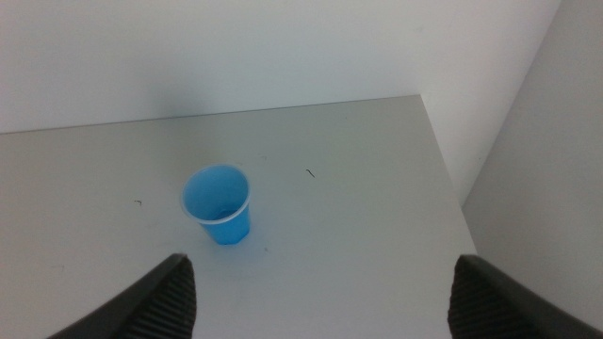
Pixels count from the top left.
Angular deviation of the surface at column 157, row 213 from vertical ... 90°
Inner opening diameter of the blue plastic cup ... 2.4 inches
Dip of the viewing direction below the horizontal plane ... 54°
